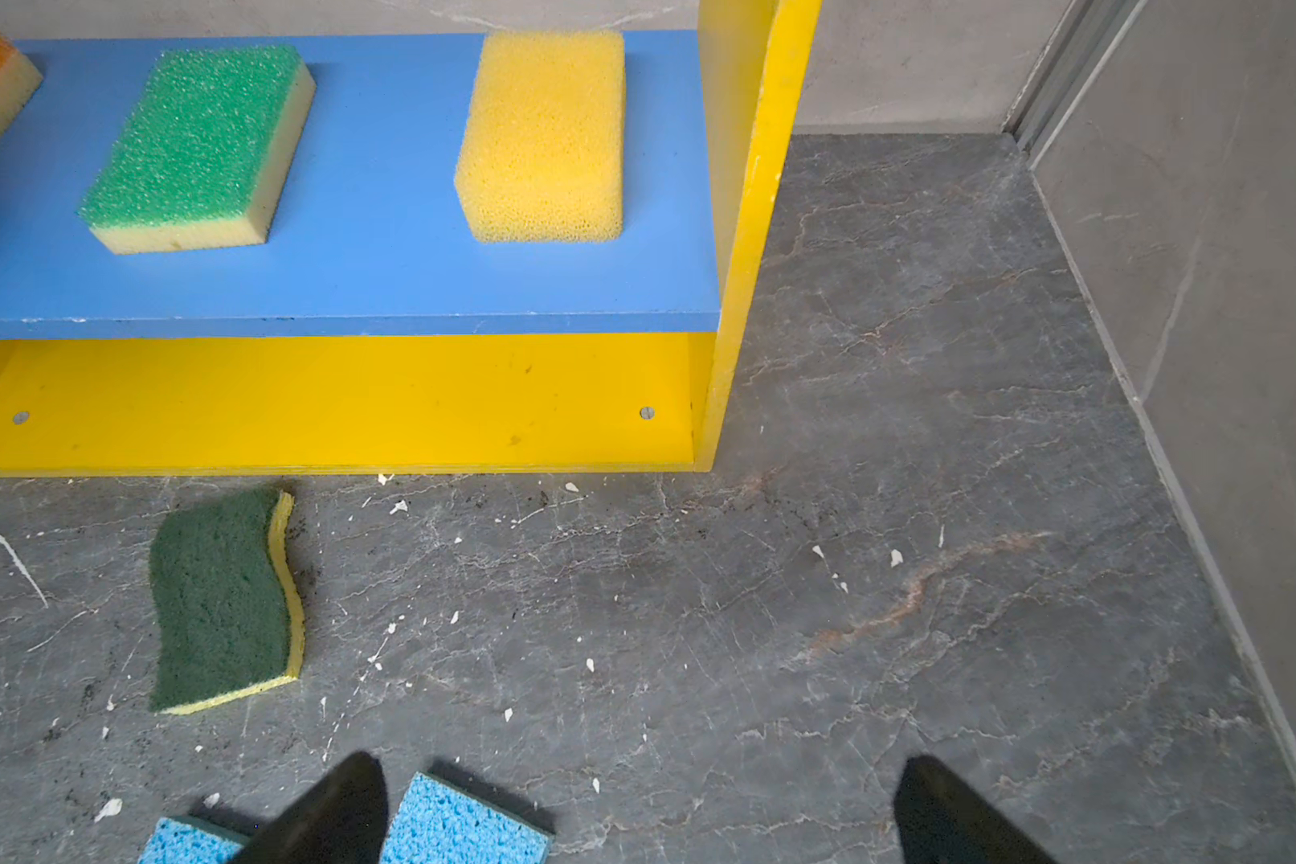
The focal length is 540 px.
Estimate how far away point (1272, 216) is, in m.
0.340
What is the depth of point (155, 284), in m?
0.237
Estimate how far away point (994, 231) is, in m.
0.450
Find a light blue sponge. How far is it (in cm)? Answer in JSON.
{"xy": [187, 852], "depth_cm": 25.8}
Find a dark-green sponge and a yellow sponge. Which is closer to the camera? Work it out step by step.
Dark-green sponge: at (224, 594), depth: about 30.3 cm
Yellow sponge: at (541, 161), depth: about 23.5 cm
Comparison: 23.5 < 30.3
Closer: yellow sponge
